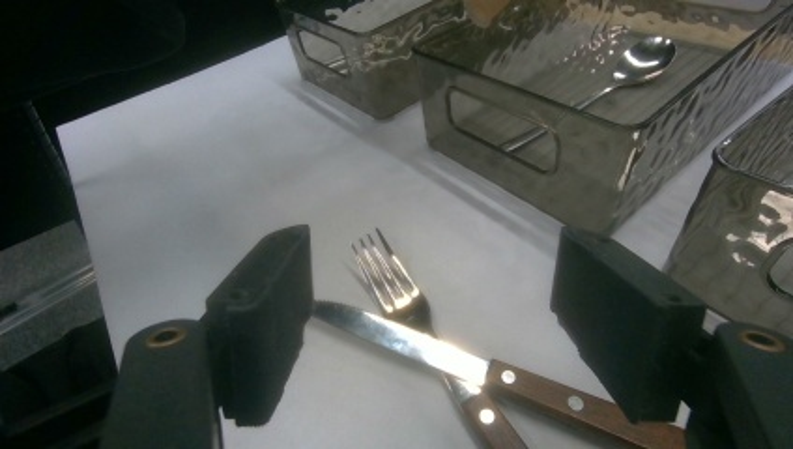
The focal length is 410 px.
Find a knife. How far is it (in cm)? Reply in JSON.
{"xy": [571, 406], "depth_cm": 16.3}
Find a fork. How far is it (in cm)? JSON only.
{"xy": [403, 304], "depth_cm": 22.1}
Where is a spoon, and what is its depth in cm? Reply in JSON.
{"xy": [646, 60], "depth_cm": 31.6}
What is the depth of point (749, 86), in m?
0.26
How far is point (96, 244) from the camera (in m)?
0.30
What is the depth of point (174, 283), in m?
0.26
